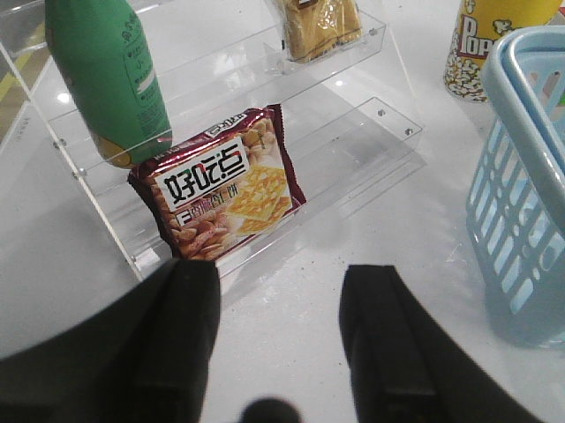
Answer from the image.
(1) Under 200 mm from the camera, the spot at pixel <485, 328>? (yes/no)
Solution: no
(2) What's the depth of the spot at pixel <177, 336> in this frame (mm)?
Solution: 85 mm
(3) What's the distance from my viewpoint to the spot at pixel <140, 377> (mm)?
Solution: 75 mm
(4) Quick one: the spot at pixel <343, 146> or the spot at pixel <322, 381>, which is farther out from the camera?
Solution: the spot at pixel <343, 146>
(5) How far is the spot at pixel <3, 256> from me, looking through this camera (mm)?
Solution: 443 mm
